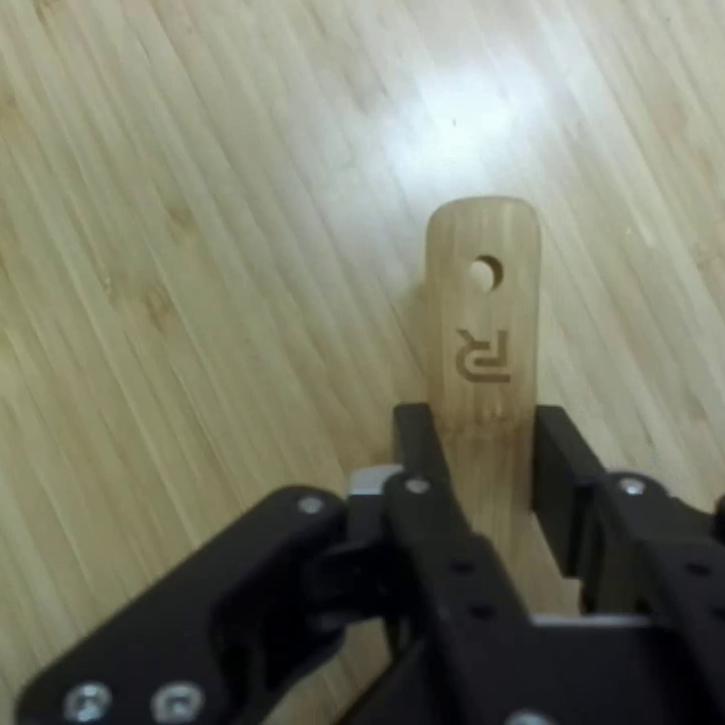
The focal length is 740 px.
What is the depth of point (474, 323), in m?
0.158
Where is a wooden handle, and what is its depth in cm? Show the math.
Pixel: (485, 230)
Opposite edges: (432, 411), (535, 402)
Size in the image = sqrt((535 - 432)**2 + (411 - 402)**2) = 103 px
Real size ~ 2.2 cm
Depth = focal length * real size / size in the image = 740 * 2.2 / 103 = 15.8 cm
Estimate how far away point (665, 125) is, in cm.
20.1
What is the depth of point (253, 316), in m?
0.205
